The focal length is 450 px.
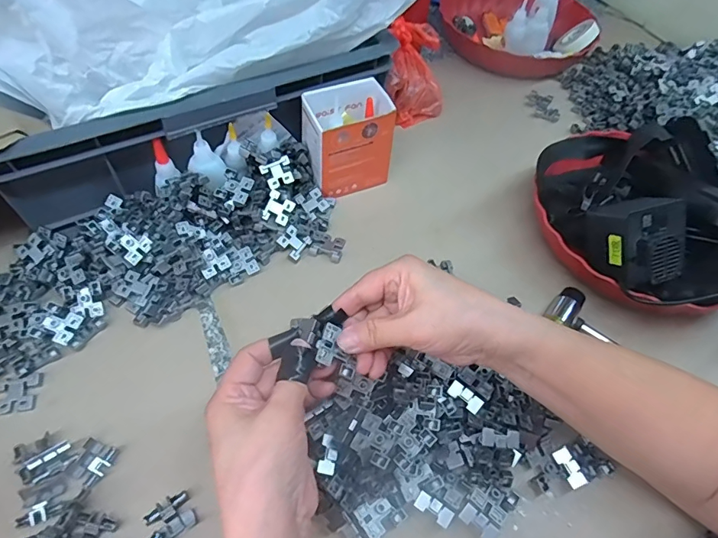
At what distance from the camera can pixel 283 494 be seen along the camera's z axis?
0.24 metres

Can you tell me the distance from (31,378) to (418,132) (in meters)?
0.56

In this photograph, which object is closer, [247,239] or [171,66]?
[171,66]

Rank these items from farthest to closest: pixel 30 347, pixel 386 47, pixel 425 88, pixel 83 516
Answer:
pixel 425 88
pixel 386 47
pixel 30 347
pixel 83 516

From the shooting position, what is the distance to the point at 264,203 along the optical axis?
470 millimetres

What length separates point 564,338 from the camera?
305 mm

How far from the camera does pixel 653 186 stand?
0.48 m

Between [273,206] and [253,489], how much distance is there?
0.970 feet

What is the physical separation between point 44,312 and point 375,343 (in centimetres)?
30.2

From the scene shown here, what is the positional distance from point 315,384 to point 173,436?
13.7 cm

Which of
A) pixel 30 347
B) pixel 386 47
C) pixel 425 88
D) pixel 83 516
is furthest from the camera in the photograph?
pixel 425 88

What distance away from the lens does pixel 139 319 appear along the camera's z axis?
0.41 metres

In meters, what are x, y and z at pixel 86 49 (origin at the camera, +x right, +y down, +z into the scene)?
(-0.231, -0.186, 0.385)

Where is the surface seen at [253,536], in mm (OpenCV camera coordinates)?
(-53, 134, 228)

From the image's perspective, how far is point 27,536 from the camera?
307mm

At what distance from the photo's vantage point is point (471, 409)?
1.158 feet

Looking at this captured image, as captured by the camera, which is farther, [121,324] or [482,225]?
[482,225]

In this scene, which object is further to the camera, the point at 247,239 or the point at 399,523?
the point at 247,239

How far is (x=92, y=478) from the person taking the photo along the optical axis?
331 mm

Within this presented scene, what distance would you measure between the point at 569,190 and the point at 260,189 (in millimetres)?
320

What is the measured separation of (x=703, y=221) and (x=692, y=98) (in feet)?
0.84

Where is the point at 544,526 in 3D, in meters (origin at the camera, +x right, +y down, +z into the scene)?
(0.139, 0.192, 0.338)

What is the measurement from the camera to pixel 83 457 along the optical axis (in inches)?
13.37
